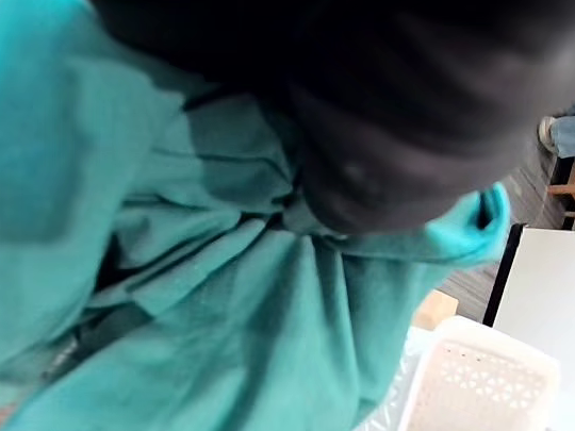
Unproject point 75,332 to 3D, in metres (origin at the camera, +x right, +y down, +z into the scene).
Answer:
(-0.077, 0.043, 0.124)

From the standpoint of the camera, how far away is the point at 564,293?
114.2 cm

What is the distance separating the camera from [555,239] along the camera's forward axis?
122.5 centimetres

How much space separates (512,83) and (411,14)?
4.3 cm

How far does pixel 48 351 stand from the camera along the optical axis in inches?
4.93

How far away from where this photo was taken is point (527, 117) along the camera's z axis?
0.329ft

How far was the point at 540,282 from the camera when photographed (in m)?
1.216

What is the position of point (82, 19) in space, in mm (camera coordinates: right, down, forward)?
(-64, -61, 109)

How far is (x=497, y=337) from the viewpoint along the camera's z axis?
297 mm

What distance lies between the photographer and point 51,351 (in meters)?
0.125

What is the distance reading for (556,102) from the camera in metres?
0.101

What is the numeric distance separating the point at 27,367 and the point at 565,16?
20.3 centimetres

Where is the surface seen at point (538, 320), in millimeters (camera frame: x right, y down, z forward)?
(990, 416, 1181)

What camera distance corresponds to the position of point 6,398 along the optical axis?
0.439 feet
